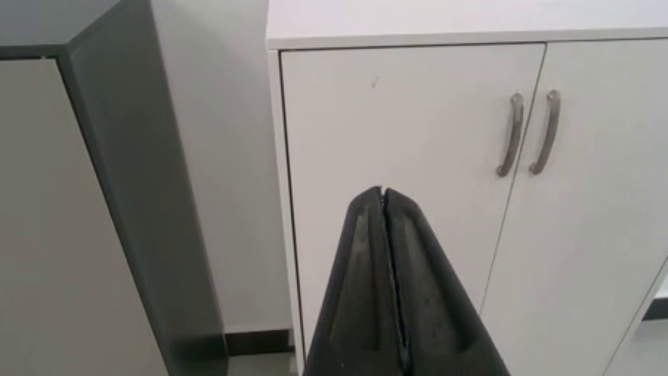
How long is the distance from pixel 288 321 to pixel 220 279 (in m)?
0.204

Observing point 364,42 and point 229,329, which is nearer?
point 364,42

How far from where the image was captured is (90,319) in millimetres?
674

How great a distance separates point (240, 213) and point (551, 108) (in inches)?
24.09

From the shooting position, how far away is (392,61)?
0.508m

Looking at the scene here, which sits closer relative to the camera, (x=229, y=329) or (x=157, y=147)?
(x=157, y=147)

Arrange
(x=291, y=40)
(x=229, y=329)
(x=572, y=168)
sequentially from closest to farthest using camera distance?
(x=291, y=40), (x=572, y=168), (x=229, y=329)

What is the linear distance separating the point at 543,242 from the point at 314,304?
0.343 m

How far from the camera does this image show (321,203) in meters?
0.610

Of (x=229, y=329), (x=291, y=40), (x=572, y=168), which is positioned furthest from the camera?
(x=229, y=329)

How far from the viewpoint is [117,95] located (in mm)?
602

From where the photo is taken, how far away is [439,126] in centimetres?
55.5

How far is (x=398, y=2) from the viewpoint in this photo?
604 millimetres

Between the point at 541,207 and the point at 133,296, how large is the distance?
0.567 m

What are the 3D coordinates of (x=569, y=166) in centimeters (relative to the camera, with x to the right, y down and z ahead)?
(30.0, -2.7, 61.6)

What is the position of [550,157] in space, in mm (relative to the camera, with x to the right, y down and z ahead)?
(270, -37, 604)

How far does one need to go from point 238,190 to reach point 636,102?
2.150 feet

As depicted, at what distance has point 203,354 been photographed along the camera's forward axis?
93.3 centimetres

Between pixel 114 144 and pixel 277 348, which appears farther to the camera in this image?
pixel 277 348

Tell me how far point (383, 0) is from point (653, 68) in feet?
1.054

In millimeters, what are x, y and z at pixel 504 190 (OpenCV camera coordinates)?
(215, 4, 610)

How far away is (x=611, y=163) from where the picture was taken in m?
0.624

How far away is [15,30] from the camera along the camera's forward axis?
1.708 feet
